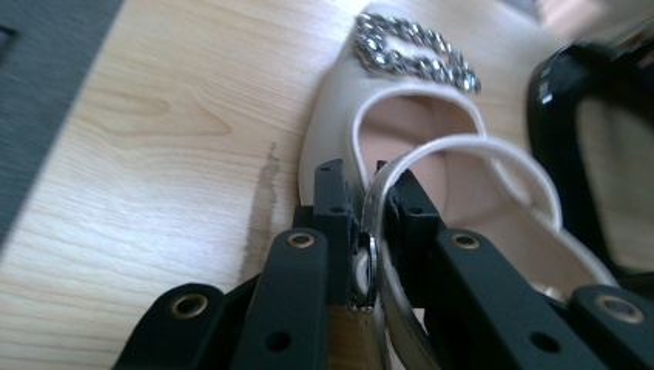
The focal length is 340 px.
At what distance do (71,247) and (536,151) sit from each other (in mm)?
253

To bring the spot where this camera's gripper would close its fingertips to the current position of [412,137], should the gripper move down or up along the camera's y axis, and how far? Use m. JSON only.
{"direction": "up", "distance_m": 0.031}

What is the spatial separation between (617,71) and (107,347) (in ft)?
1.360

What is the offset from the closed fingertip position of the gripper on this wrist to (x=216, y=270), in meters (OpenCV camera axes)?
(-0.050, 0.024, 0.007)

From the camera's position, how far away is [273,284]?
61mm

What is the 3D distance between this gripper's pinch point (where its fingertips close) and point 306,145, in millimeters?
47

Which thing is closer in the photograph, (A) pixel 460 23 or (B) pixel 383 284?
(B) pixel 383 284

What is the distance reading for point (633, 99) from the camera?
31.6 centimetres

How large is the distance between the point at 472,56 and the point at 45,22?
1.046 metres

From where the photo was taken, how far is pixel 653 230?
252 millimetres

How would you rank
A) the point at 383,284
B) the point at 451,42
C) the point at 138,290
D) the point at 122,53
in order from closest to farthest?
1. the point at 383,284
2. the point at 138,290
3. the point at 122,53
4. the point at 451,42

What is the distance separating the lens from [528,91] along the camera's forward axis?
0.815 feet

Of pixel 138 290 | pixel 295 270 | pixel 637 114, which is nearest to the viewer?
pixel 295 270

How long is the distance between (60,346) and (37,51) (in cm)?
100.5

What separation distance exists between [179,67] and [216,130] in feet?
0.106

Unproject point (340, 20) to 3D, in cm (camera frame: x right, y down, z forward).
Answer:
(0.8, -9.4, 19.2)

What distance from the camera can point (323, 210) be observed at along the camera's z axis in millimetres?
81

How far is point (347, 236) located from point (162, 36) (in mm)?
124

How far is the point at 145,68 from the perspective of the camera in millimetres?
134

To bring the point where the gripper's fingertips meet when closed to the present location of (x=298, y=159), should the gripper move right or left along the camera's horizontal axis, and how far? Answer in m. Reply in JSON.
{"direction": "left", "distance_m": 0.023}

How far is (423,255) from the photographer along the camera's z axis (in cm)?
8.2

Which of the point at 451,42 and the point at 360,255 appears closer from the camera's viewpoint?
the point at 360,255

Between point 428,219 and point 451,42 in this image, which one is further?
point 451,42

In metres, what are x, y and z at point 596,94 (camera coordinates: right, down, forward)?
(0.241, -0.080, 0.295)

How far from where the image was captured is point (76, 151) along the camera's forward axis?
114 mm

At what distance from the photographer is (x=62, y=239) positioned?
10.4 centimetres

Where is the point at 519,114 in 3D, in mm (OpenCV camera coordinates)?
(137, -49, 235)
